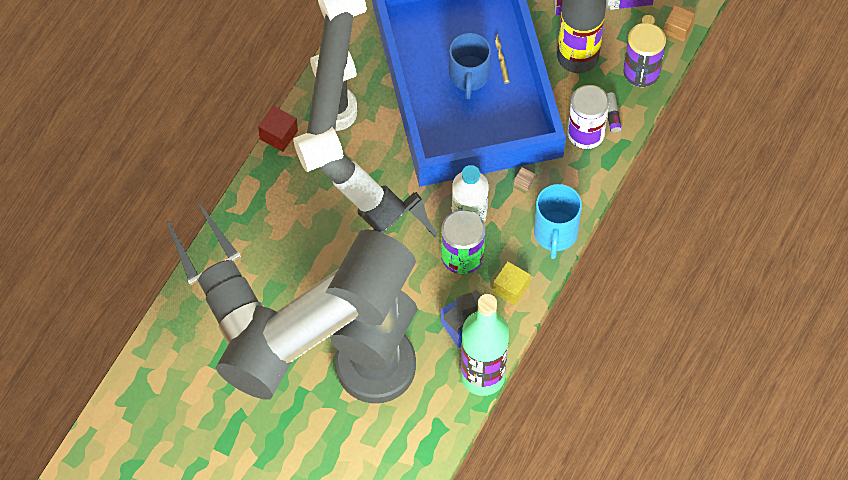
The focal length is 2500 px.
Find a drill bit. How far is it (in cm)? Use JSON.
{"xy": [502, 61], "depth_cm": 445.3}
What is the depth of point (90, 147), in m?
5.35
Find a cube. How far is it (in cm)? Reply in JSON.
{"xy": [511, 283], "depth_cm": 423.2}
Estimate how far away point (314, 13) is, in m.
5.50
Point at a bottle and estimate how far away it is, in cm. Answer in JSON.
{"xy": [470, 192], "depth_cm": 421.3}
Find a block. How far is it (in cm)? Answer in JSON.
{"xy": [524, 179], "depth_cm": 433.8}
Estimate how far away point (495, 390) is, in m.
4.19
